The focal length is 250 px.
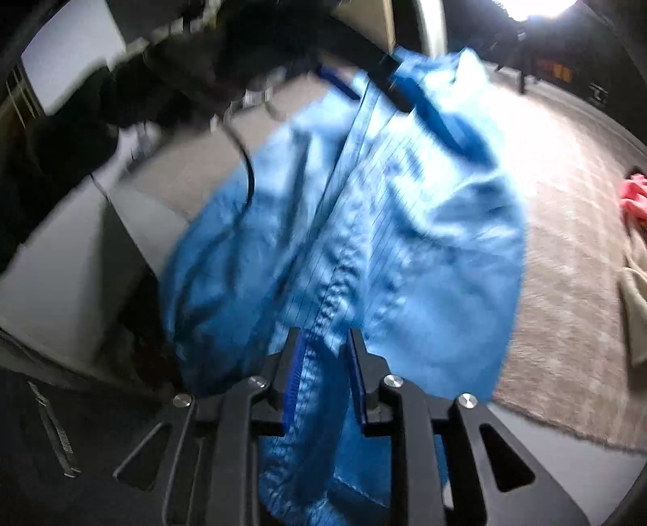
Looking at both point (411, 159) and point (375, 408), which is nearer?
point (375, 408)

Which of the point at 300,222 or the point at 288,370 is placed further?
the point at 300,222

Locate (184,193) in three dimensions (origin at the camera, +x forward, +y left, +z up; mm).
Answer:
(316, 204, 115)

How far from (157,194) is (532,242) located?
1.692ft

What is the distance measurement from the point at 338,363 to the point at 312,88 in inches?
21.70

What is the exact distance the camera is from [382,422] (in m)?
0.06

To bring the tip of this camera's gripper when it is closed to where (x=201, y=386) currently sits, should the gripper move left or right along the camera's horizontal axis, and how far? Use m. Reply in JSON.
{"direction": "left", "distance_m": 0.079}

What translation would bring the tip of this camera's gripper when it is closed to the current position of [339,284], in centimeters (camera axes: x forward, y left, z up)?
(0.0, -0.8, 3.0)

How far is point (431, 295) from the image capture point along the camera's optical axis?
0.14m

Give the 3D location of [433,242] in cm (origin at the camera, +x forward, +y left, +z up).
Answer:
(15.0, -7.2, 1.8)

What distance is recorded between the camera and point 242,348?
0.14 m

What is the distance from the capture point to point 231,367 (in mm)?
135

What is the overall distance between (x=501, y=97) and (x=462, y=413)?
498 mm

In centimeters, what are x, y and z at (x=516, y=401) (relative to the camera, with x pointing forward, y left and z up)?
(9.4, -11.0, -7.4)

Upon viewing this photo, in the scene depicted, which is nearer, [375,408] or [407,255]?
[375,408]

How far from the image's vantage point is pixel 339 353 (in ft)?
0.38

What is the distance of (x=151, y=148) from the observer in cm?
54.3

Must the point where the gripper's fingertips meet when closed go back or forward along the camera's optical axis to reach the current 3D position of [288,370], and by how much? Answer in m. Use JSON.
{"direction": "back", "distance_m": 0.048}

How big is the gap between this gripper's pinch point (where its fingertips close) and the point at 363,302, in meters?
0.03

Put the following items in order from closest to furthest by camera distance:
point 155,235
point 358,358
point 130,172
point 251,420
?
1. point 251,420
2. point 358,358
3. point 155,235
4. point 130,172

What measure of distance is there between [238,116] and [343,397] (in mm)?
562

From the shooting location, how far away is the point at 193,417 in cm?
5.7

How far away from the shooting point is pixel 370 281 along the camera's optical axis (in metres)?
0.14

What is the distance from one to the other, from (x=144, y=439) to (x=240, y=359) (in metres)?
0.09

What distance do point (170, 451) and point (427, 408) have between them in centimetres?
7.1

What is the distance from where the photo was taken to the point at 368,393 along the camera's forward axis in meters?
0.07

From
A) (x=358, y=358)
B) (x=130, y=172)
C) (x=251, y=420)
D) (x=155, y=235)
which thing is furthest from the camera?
(x=130, y=172)
